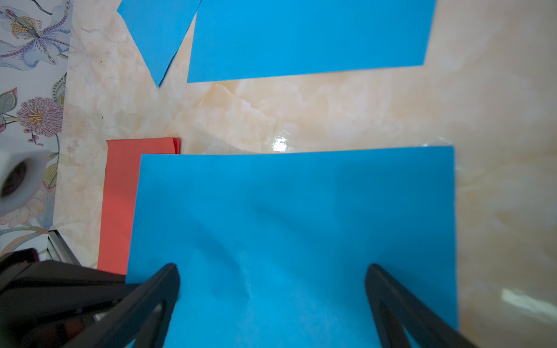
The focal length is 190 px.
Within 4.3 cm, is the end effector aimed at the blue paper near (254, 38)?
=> no
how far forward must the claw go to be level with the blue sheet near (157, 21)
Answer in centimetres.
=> 22
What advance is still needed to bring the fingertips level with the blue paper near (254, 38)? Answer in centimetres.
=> 11
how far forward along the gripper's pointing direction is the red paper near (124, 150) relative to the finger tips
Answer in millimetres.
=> 181
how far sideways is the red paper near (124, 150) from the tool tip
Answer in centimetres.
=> left 20
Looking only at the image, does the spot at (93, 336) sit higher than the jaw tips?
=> no
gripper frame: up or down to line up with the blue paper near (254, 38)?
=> up
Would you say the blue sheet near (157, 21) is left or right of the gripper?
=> left
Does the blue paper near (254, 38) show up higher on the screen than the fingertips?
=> yes
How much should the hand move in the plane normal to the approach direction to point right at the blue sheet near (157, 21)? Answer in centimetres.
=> left 14; up 13
